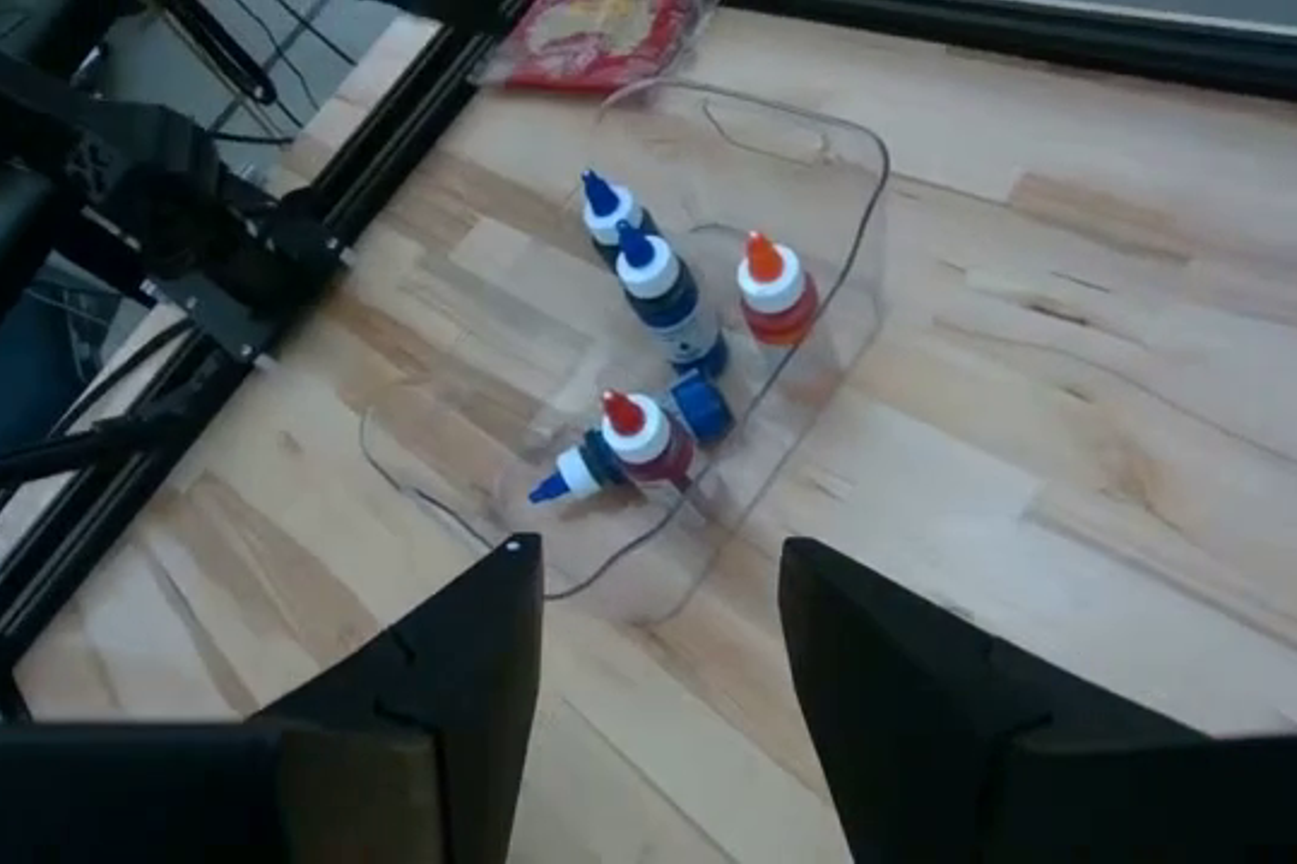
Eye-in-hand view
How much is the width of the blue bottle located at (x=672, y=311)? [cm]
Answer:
~3.2cm
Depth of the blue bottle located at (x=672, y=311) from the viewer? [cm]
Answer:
~39.3cm
